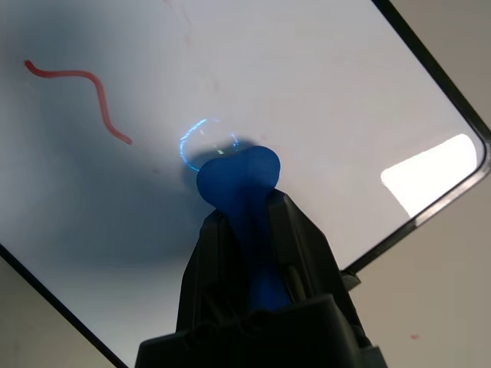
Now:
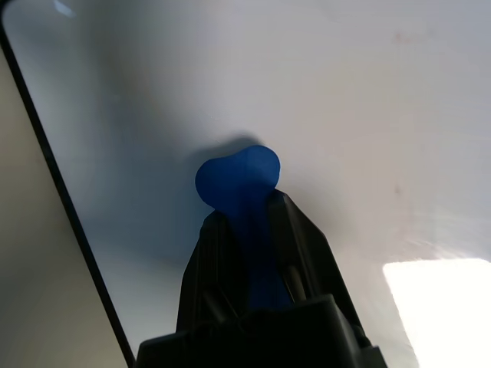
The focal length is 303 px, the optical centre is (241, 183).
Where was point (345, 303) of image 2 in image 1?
on the gripper
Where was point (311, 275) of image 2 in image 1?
on the gripper
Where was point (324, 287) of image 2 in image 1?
on the gripper
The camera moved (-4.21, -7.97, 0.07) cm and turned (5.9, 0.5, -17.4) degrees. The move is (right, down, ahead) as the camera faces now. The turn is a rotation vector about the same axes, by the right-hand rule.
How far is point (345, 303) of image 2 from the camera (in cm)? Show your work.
Same point in image 1: it moves with the camera, so can't triangulate
Depth by eye ≈ 7.8 cm
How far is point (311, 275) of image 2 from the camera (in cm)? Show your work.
Same point in image 1: it moves with the camera, so can't triangulate
Depth by eye ≈ 8.6 cm
